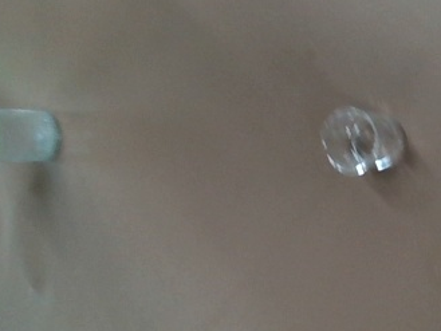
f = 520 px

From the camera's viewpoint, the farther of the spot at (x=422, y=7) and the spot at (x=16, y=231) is the spot at (x=16, y=231).
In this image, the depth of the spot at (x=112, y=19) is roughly 672 millimeters.
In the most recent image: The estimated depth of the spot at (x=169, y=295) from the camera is 617 millimeters.
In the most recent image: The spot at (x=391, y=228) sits 426 millimeters from the camera.
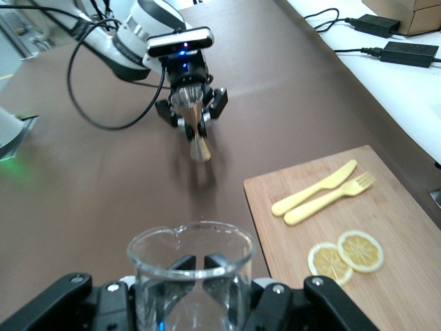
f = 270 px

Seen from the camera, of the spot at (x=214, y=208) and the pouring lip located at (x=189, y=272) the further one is the spot at (x=214, y=208).
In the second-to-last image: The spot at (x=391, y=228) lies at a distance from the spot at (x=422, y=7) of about 184 millimeters.
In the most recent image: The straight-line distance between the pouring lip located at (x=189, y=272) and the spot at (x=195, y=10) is 1297 millimeters.
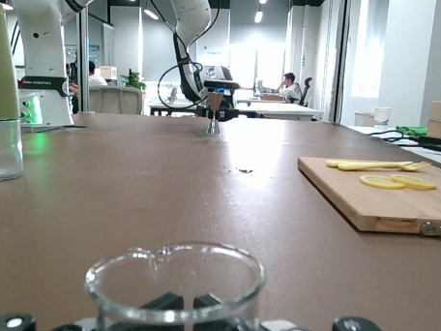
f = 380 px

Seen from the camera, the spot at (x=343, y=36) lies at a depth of 1635 millimeters.
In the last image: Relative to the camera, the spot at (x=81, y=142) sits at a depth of 877 millimeters.
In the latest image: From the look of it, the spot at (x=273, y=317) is 227 millimeters from the camera.
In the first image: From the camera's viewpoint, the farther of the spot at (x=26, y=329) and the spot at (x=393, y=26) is the spot at (x=26, y=329).
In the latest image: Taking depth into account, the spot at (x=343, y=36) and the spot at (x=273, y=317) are 1635 millimeters apart.
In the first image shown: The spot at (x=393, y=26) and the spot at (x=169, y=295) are 389 millimeters apart.
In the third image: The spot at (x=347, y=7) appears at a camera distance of 1625 millimeters.
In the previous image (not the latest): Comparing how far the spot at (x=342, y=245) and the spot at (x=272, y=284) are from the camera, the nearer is the spot at (x=272, y=284).
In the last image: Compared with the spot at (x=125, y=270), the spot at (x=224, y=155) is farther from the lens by 638 millimeters.
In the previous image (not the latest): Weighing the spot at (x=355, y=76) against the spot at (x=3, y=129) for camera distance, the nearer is the spot at (x=355, y=76).
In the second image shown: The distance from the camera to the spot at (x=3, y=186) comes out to 662 millimeters.
